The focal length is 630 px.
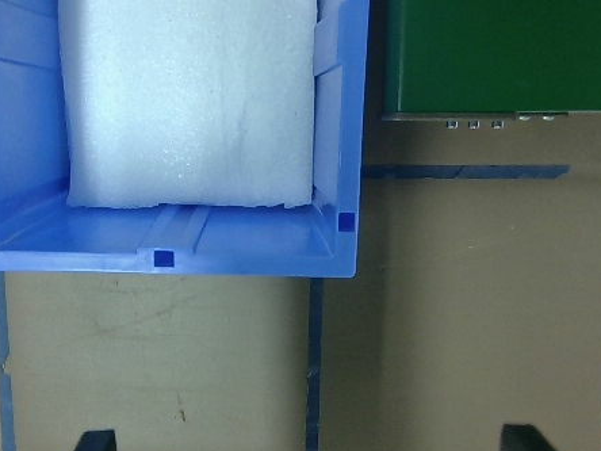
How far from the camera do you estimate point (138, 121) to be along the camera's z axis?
1.347 ft

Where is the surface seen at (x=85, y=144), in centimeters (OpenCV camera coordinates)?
(-14.3, -5.4, 41.1)

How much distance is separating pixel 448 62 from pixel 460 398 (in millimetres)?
267

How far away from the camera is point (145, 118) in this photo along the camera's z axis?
41.1 cm

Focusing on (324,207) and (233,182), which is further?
(233,182)

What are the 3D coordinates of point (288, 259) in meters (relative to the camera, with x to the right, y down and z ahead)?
(-0.006, 0.018, 0.331)

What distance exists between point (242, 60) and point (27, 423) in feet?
1.06

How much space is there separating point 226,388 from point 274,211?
0.501 feet

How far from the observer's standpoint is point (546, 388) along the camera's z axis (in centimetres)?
51.0

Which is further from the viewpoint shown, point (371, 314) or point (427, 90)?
point (371, 314)

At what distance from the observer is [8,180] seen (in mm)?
335

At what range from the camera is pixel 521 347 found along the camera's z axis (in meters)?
0.50

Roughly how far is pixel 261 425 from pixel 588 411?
259 mm

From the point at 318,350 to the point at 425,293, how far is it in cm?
9.2

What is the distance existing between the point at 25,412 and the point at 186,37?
12.29 inches

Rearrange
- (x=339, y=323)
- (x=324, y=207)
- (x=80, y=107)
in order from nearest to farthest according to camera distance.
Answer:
(x=324, y=207) → (x=80, y=107) → (x=339, y=323)

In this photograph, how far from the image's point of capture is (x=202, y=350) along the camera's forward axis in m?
0.48

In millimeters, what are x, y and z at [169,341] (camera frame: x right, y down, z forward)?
(-100, 89, 476)

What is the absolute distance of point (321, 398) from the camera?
1.625 ft

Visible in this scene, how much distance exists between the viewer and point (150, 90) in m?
0.41

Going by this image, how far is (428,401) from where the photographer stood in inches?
19.82

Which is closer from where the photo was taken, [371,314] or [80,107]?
[80,107]

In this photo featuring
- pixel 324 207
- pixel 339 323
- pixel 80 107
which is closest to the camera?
pixel 324 207
